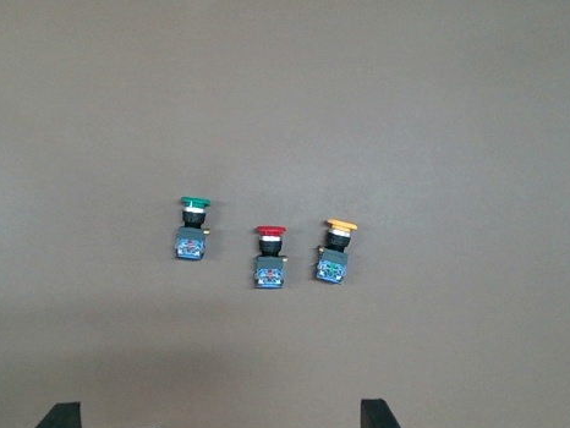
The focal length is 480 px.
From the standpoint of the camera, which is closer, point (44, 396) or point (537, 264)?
point (44, 396)

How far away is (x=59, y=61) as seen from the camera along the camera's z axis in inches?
24.25

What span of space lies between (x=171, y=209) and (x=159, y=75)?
0.584 feet

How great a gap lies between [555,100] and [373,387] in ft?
1.451

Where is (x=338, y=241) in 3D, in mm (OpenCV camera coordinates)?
(66, 35, 599)

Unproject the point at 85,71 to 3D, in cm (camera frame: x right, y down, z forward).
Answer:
(-26.5, -18.9, 61.7)

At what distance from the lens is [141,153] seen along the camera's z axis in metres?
0.615

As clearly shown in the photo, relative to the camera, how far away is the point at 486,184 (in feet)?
2.083

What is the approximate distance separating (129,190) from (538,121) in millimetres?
543

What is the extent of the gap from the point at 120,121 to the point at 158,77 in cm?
7.7

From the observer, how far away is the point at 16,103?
610 millimetres

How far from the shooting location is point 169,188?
615mm

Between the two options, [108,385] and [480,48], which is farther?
[480,48]

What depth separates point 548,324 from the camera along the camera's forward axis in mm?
630

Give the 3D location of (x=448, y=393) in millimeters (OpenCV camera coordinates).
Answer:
(212, 234, 619)

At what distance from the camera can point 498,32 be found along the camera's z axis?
646 mm

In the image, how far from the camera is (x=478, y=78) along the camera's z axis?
0.641 metres

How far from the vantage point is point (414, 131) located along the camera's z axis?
0.634 m

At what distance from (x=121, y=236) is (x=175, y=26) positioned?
0.286m

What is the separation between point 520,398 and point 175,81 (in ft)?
2.009
